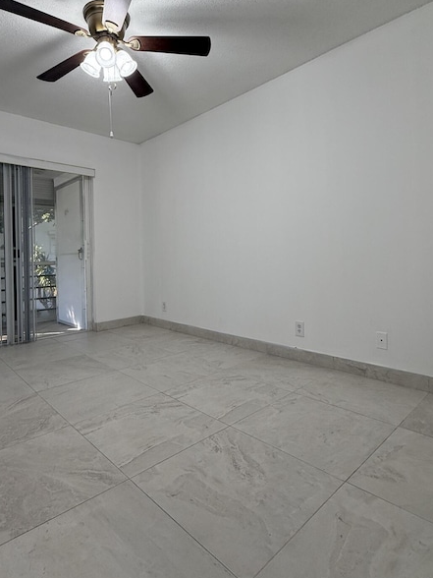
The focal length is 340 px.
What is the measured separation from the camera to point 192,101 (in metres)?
3.53

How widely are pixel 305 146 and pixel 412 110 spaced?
0.84 metres

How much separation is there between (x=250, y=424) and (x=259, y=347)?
1514 mm

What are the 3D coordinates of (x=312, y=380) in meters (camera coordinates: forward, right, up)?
(2.78, 0.73, -0.69)

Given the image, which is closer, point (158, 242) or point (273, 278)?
point (273, 278)

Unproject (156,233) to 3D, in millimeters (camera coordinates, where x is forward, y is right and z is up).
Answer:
(4719, -865, 811)

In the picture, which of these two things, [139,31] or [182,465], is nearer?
[182,465]

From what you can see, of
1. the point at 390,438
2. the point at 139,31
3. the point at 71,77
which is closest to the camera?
the point at 390,438

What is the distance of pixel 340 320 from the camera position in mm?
2947

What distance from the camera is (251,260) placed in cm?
356

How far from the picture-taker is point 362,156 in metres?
2.67

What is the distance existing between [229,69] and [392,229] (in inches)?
77.8

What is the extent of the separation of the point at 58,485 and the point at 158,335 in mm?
2810

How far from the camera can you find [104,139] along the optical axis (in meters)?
4.45

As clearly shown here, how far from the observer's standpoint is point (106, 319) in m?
4.72

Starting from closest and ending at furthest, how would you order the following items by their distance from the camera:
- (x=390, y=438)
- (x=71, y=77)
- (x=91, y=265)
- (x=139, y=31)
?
(x=390, y=438) → (x=139, y=31) → (x=71, y=77) → (x=91, y=265)

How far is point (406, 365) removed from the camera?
8.62ft

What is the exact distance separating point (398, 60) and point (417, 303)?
176 centimetres

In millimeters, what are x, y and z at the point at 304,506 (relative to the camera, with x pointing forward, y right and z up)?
(1448, 337, -838)

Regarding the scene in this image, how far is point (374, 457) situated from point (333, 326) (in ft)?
4.37

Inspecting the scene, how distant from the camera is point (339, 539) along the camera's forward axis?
1.30m

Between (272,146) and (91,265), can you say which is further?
(91,265)

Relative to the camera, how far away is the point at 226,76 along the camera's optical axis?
3.04 m
